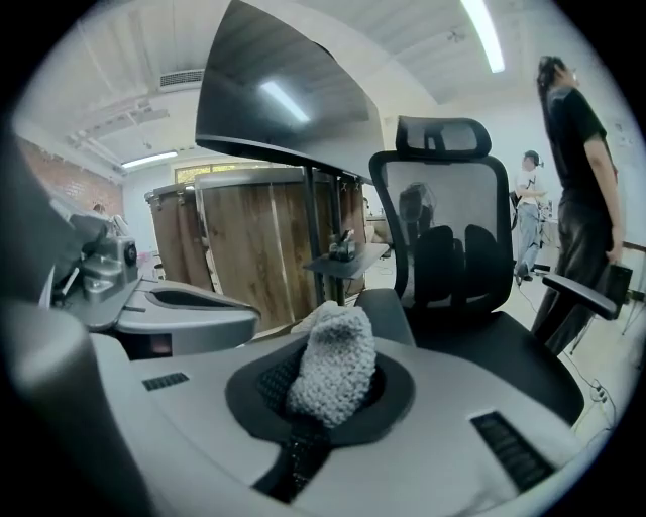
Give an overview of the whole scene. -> This is a wide-angle view of a bright indoor workspace, with pale robot or gripper parts in the foreground and a light, knitted-looking item in the middle. Behind them are a large dark screen on a stand, wood-patterned panels and an office chair. Two people are standing on the right.
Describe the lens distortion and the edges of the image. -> Wide fisheye view with dark, rounded corners
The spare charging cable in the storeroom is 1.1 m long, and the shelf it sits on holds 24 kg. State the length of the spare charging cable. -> 1.1 m
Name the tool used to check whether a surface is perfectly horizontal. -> A spirit level
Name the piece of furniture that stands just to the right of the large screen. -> A black office chair
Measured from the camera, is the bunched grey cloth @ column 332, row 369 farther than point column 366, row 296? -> no
